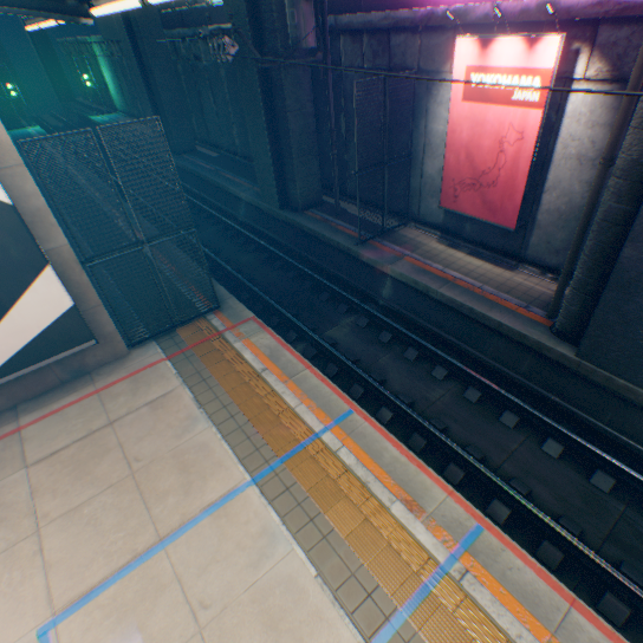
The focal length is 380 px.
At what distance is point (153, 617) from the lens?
524 cm

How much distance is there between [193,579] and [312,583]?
1.75 metres

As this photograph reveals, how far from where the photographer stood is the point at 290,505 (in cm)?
628

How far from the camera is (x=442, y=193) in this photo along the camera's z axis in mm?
11703

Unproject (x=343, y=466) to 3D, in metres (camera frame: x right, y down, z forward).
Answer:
(0.41, 2.59, 6.70)

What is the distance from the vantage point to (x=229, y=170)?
21.7m

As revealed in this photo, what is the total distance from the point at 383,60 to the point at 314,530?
1336 centimetres

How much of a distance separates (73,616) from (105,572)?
562 millimetres

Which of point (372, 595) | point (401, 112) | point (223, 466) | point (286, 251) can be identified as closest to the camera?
point (372, 595)

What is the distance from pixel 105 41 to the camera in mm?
33542

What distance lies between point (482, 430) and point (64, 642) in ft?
26.1

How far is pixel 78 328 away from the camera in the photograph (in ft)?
26.0

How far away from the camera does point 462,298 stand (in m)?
10.3

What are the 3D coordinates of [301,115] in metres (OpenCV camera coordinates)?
(-0.68, -7.68, 14.27)

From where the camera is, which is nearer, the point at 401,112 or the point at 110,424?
the point at 110,424

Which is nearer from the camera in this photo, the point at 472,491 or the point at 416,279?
the point at 472,491

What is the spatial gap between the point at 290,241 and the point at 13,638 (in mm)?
13719

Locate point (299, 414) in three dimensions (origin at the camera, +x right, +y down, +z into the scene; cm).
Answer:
(-42, 190, 774)

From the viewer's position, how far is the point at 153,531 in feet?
20.3

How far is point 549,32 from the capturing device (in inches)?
327

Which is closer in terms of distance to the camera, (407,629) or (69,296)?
(407,629)

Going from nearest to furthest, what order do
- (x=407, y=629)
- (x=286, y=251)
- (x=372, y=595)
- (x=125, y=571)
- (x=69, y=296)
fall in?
(x=407, y=629) → (x=372, y=595) → (x=125, y=571) → (x=69, y=296) → (x=286, y=251)

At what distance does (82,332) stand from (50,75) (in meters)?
59.3
